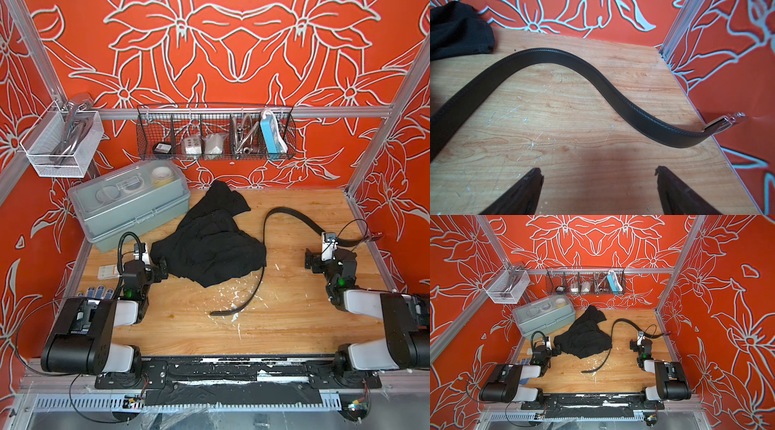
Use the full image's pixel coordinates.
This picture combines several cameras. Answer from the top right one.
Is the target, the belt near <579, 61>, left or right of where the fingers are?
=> Left.
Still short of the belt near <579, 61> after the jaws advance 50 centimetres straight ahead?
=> No.
